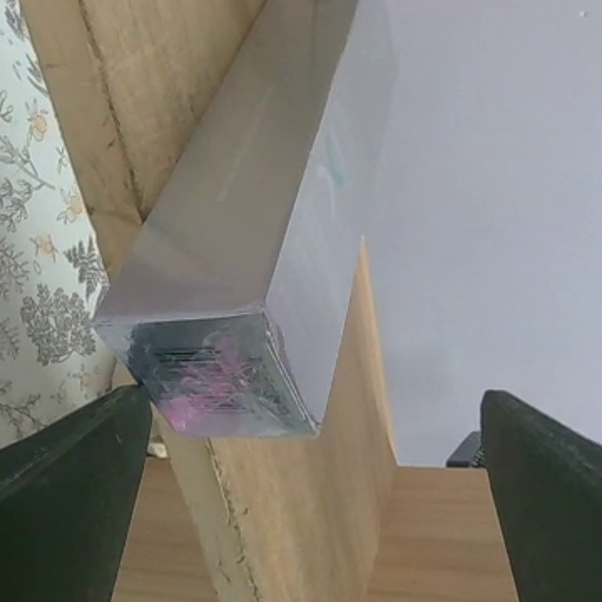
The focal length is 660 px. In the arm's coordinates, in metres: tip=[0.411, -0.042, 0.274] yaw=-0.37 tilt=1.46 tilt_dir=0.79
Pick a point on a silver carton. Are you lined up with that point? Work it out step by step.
Silver carton: at (221, 311)
Going straight down, the gripper lands at: (311, 404)
Gap right in the picture ≈ -0.036 m
Gap up in the picture ≈ 0.012 m
Picture right, in the arm's axes = (cos(yaw), sin(yaw)) = (cos(-0.37), sin(-0.37)) = (0.932, -0.362)
Picture up, in the arm's axes = (-sin(yaw), cos(yaw)) = (0.362, 0.932)
Move = gap right × picture right + gap up × picture up = -0.036 × (0.932, -0.362) + 0.012 × (0.362, 0.932) = (-0.029, 0.024) m
New position = tip + move = (0.411, -0.042) + (-0.029, 0.024) = (0.382, -0.018) m
Length of the move = √((-0.029)² + 0.024²) = 0.038 m
Lined up (within 0.02 m)? 0.038 ≥ 0.02, so no
